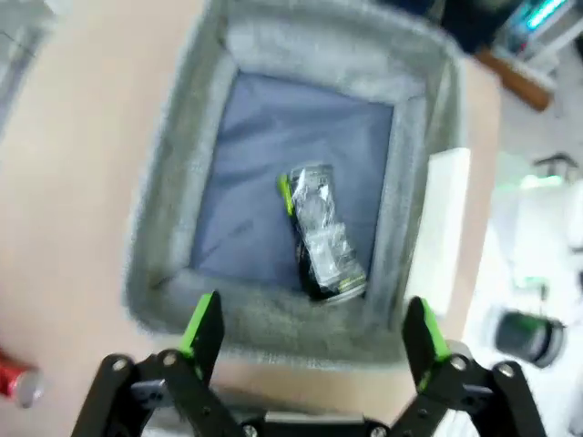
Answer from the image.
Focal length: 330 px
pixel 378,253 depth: 0.299 m
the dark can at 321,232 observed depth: 0.255 m
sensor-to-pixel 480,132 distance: 0.329 m
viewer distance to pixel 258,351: 0.206 m
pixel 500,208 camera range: 0.441 m
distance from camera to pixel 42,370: 0.279 m
